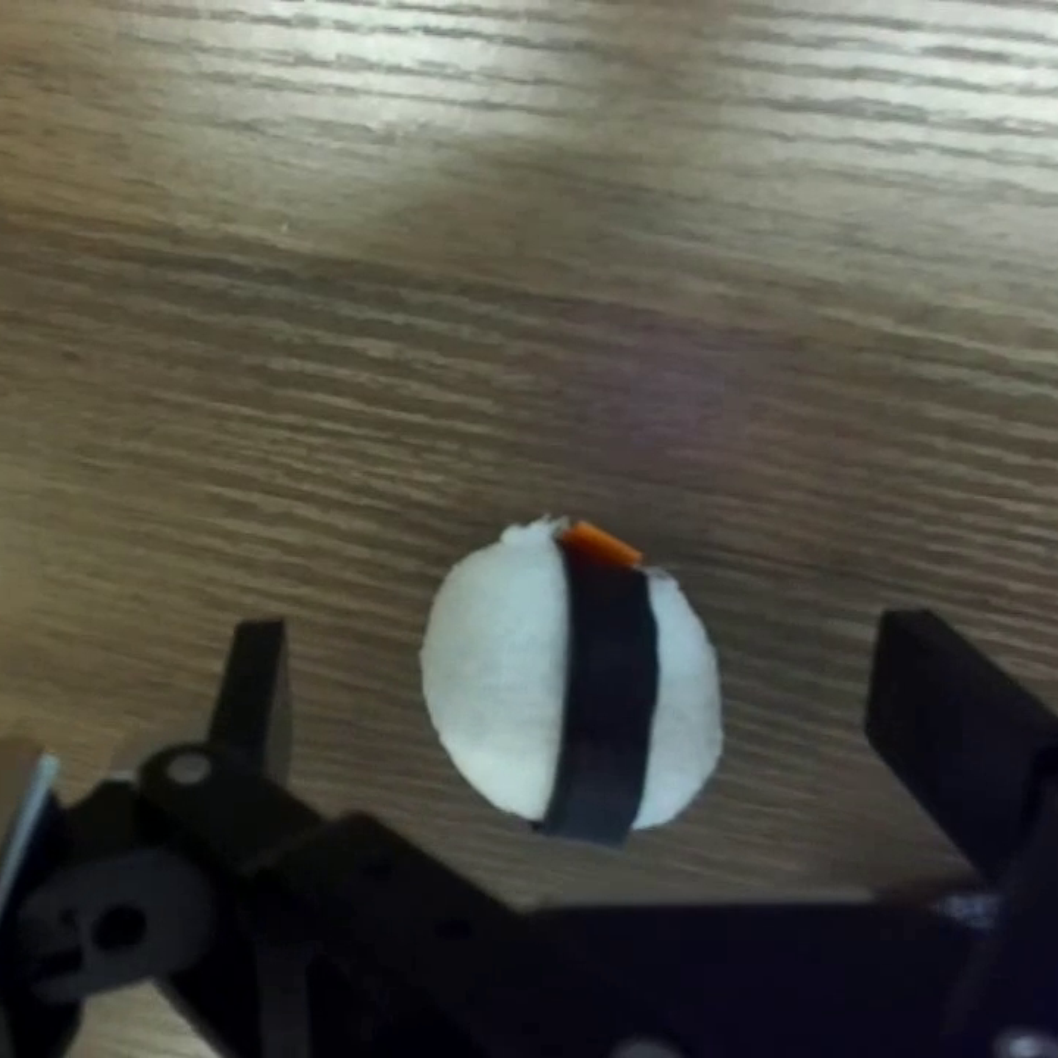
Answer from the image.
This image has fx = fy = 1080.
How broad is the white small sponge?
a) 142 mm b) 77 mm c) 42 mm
c)
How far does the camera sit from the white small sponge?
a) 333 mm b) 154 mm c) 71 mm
b)
